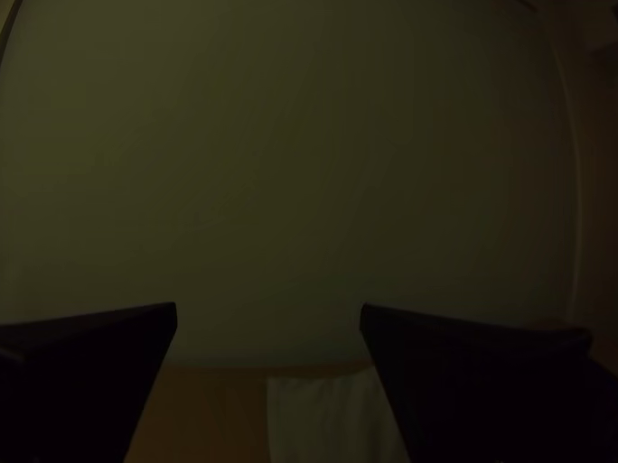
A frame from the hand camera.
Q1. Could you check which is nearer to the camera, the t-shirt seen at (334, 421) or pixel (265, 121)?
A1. the t-shirt seen at (334, 421)

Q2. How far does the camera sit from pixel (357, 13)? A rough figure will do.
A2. 47 cm

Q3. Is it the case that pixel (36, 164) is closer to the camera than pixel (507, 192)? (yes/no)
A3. yes

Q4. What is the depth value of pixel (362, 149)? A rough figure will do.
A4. 59 cm

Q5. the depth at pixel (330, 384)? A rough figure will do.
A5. 47 cm

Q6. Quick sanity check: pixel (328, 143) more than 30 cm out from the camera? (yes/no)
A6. yes

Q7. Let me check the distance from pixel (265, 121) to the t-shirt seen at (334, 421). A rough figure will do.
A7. 50 cm

